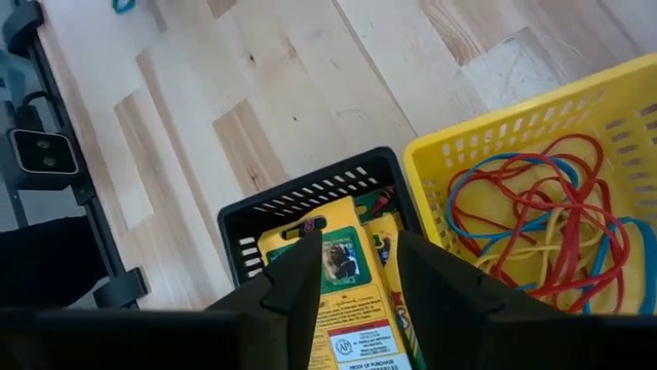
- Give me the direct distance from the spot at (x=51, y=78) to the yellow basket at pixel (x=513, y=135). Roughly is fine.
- 426 millimetres
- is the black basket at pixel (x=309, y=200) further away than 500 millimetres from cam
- no
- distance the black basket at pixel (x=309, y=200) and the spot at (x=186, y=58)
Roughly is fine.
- 179 millimetres
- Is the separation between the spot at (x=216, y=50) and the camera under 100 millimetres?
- no
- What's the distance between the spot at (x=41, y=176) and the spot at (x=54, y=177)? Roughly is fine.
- 10 millimetres
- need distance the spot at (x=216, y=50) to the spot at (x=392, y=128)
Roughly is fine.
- 162 millimetres
